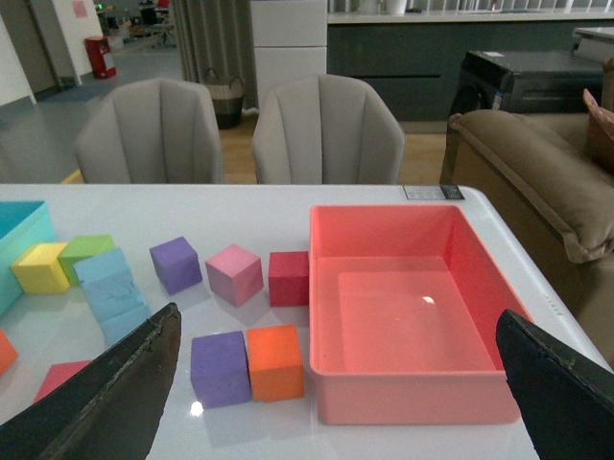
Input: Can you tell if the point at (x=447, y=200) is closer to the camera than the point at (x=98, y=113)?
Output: yes
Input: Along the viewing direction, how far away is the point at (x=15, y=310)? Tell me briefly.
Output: 583 mm from the camera.
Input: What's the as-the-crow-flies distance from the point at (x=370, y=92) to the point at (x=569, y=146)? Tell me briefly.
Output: About 726 mm, straight-line.
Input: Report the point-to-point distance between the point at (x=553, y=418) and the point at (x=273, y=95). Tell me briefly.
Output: That's roughly 1140 mm.
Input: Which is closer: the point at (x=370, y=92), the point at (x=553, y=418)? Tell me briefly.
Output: I'd say the point at (x=553, y=418).
